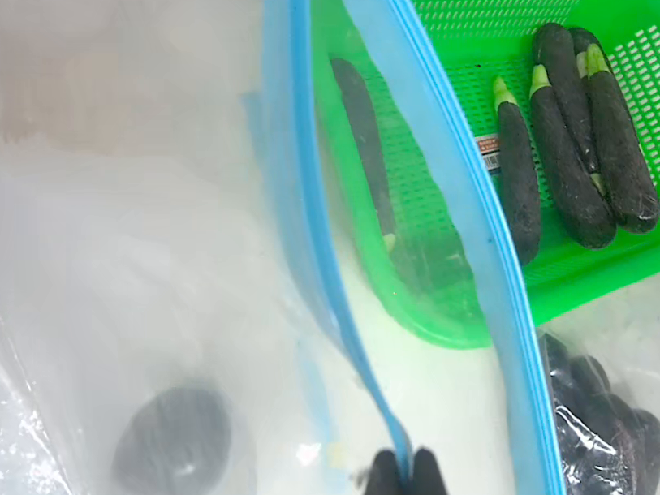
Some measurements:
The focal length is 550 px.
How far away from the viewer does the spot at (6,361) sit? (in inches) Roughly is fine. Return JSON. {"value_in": 13}
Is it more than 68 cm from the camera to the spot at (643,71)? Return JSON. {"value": false}
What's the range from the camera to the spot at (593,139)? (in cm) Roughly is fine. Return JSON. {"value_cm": 47}
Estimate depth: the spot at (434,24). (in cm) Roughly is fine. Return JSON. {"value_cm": 45}
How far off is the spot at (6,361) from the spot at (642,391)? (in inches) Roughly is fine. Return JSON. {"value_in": 18}
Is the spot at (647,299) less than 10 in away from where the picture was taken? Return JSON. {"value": false}
